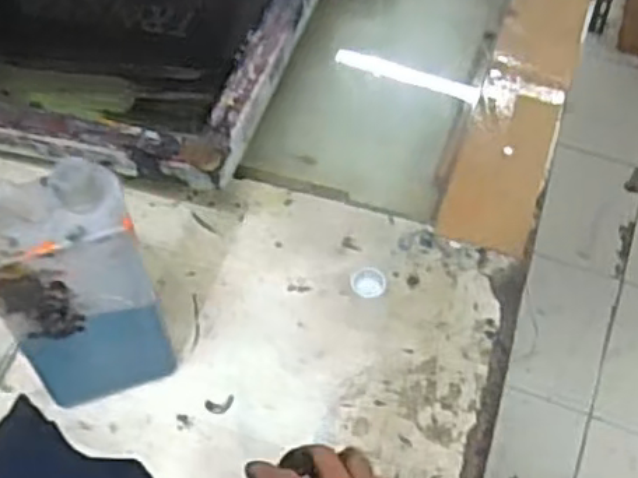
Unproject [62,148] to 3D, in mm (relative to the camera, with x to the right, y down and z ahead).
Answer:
(-210, -74, 675)

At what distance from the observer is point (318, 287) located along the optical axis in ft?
2.22

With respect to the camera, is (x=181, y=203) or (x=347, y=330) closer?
(x=347, y=330)

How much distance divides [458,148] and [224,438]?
13.25 inches

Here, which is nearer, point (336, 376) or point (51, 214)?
point (51, 214)

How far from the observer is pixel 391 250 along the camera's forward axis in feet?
2.27

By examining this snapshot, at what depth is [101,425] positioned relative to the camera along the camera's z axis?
60.7cm

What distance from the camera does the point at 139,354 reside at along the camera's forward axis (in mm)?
590

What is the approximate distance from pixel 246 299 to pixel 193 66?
23.2 cm

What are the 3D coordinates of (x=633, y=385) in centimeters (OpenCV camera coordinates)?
(54.3, 25.3, 143.1)

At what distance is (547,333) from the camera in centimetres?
151.2

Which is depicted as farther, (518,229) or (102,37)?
(102,37)

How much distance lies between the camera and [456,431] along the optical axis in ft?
1.99

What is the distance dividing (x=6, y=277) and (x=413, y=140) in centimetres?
40.8

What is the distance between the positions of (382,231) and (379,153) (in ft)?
0.29

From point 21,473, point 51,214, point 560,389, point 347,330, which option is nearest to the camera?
point 51,214

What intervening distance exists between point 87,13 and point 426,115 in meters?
0.35

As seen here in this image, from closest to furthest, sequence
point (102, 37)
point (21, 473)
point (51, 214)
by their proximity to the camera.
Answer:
point (51, 214) < point (21, 473) < point (102, 37)

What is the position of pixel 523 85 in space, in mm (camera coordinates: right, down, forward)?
(193, -144, 781)

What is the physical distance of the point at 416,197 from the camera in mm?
735

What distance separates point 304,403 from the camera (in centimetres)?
61.9

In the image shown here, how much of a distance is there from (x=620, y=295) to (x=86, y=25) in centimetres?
111.0

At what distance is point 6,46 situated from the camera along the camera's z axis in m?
0.80
